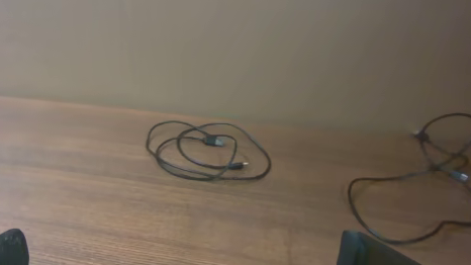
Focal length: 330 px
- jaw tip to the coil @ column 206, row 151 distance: 42.4 cm.
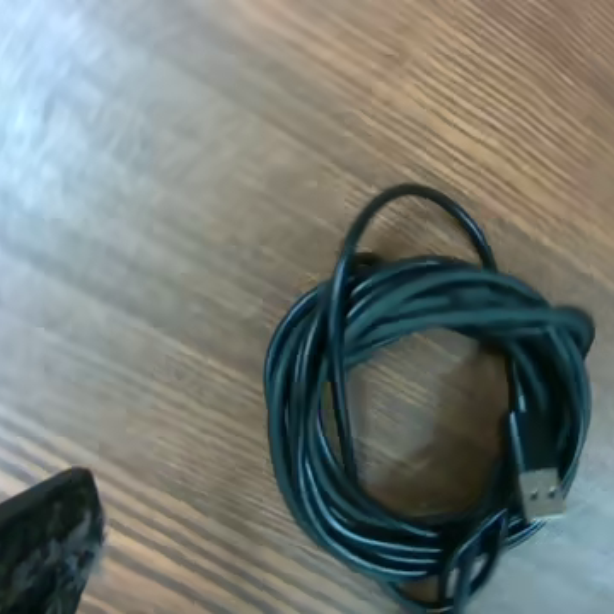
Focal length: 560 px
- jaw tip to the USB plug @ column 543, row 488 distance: 7.5 cm.
